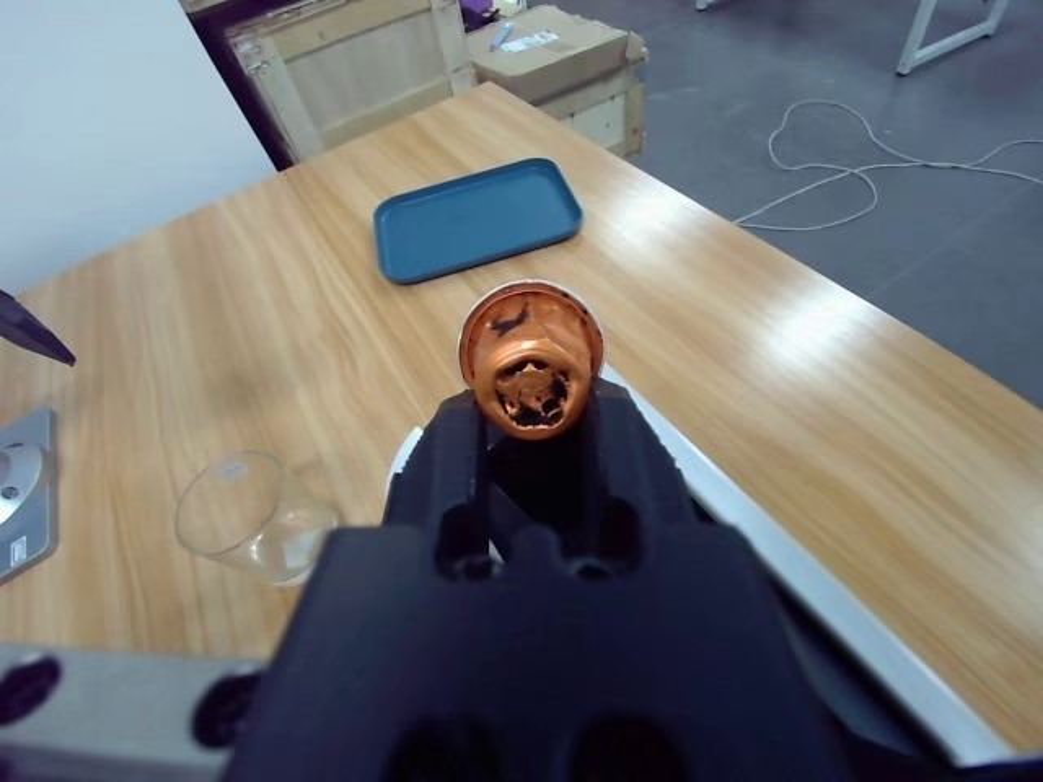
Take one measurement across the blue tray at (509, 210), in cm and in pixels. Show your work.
Actual size: about 24.6 cm
Edge pixels: (377, 247), (570, 193)
Size in the image = sqrt((570 - 377)^2 + (247 - 193)^2) = 200 px
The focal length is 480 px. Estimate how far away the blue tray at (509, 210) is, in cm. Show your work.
Distance = focal length * actual size / size in the image = 480 * 24.6 / 200 = 59.0 cm
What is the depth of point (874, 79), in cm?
212.7
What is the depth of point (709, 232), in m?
0.524
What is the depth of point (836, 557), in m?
0.320
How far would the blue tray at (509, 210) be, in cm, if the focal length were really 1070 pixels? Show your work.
Distance = focal length * actual size / size in the image = 1070 * 24.6 / 200 = 131.6 cm
